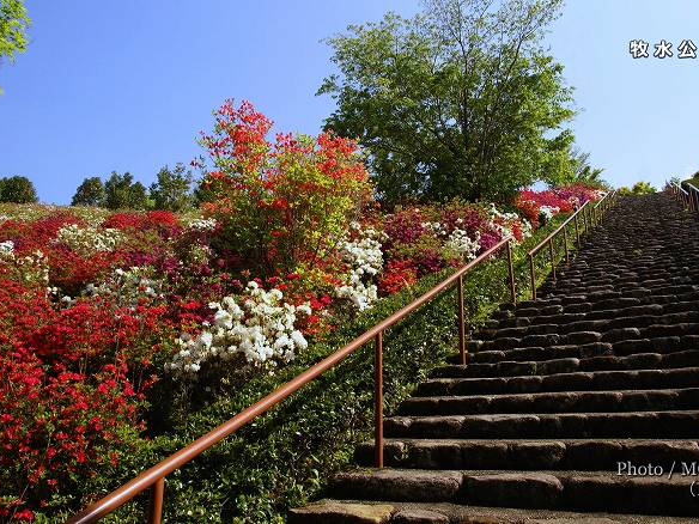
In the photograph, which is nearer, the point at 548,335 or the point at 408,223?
the point at 548,335

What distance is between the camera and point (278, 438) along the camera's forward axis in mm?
3499

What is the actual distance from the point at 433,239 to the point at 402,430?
7.02 m

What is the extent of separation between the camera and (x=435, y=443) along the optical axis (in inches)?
152

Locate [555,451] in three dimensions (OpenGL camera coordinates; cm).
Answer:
(138, -126, -344)

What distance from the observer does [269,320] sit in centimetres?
582

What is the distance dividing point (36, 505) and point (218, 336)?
205 centimetres

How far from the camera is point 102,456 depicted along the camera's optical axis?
397cm

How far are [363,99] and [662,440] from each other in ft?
51.6

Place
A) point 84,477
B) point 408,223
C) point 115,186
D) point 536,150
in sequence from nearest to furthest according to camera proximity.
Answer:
point 84,477 < point 408,223 < point 536,150 < point 115,186

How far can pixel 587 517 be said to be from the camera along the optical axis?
2.77m

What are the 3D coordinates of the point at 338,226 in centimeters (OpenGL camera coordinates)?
(-19, 58, -849)

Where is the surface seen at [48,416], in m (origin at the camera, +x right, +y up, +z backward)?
(-2.38, -1.22, -4.10)

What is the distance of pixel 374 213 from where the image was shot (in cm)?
1302

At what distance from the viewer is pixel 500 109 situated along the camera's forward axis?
54.7 feet

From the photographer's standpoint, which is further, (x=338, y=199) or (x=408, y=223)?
(x=408, y=223)

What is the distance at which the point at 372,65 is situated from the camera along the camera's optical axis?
1779 cm

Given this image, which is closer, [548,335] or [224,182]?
[548,335]

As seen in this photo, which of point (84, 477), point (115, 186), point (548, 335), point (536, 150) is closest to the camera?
point (84, 477)

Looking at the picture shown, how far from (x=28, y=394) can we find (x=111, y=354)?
129 centimetres

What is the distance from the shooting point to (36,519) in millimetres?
3316

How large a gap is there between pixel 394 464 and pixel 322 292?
13.1ft

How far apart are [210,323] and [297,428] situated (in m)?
2.82
